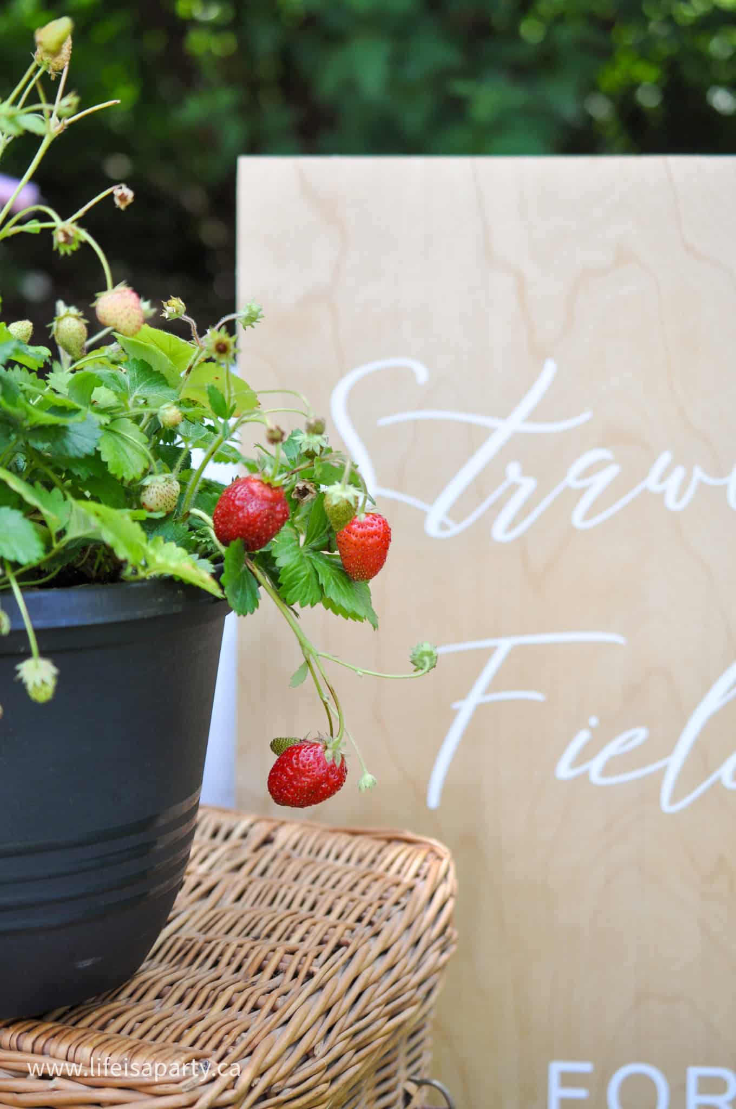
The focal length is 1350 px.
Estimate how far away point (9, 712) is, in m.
0.391
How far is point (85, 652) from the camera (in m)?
0.394
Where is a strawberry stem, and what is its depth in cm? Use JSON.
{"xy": [305, 649], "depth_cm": 43.5}
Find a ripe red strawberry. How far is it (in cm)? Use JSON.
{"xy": [306, 774], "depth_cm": 43.4}
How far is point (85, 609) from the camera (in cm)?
38.6
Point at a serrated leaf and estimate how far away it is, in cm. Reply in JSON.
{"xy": [295, 569], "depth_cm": 41.9}
